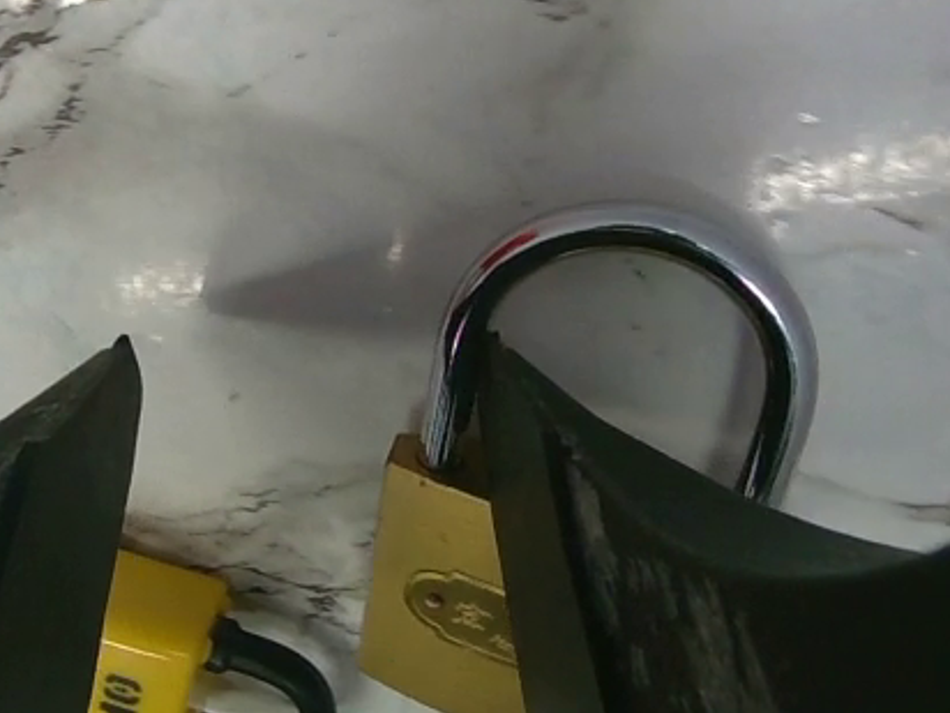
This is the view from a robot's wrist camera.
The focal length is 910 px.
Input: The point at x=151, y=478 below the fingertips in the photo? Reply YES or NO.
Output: YES
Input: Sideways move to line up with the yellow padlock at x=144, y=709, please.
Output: 0.032 m left
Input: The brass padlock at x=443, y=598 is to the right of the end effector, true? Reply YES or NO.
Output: YES
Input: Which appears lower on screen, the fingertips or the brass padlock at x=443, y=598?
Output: the brass padlock at x=443, y=598
